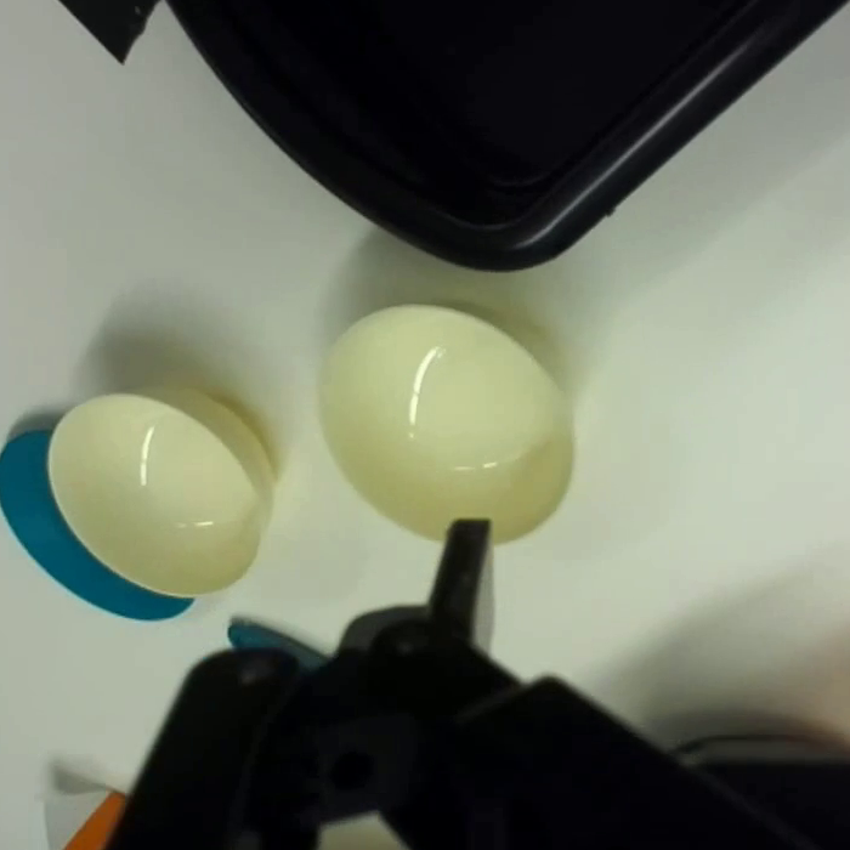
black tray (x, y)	(503, 226)
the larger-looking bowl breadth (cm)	8
